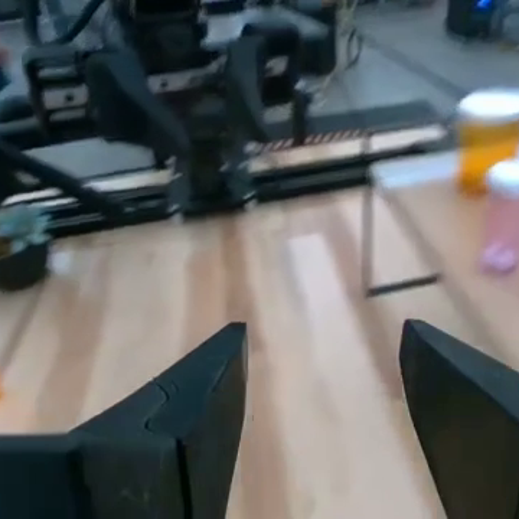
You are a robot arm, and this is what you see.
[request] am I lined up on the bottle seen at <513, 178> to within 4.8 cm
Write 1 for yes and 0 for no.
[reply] 0
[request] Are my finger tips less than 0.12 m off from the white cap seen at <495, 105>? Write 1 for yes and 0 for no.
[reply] 0
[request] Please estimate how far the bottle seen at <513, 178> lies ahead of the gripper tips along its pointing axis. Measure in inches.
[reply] Close to 6 in.
